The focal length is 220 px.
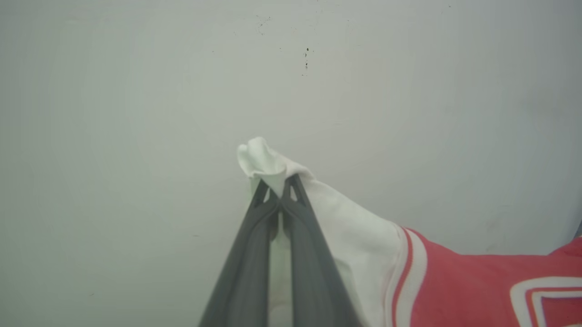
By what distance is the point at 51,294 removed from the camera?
1.363 ft

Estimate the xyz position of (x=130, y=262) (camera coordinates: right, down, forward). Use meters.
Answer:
(-0.316, 0.213, 0.429)

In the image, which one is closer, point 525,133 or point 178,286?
point 178,286

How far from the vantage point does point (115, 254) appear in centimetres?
42.0

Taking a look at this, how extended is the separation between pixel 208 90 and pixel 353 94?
0.274 meters

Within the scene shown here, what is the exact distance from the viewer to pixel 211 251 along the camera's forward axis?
454 millimetres

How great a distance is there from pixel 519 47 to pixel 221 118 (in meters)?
0.681

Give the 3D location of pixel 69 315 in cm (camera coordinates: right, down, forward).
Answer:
(-46.3, 33.9, 43.2)

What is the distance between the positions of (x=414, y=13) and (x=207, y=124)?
0.460 meters

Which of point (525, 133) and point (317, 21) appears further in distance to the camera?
point (525, 133)

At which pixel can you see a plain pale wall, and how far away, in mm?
[136, 90], 367 mm

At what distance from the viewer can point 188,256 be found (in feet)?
1.468

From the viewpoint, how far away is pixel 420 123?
482 millimetres

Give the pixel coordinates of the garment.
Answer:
(346, 227)

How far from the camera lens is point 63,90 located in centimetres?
34.6

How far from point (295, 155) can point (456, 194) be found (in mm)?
430

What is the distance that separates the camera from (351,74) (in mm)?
431

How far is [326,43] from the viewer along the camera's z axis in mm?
414

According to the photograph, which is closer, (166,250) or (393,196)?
(166,250)
